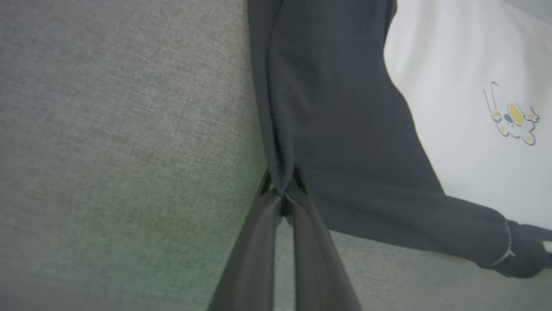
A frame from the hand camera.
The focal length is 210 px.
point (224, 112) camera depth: 115 millimetres.
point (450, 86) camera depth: 166 millimetres.
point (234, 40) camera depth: 123 millimetres.
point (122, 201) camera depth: 97 millimetres.
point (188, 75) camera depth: 112 millimetres.
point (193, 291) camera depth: 103 millimetres.
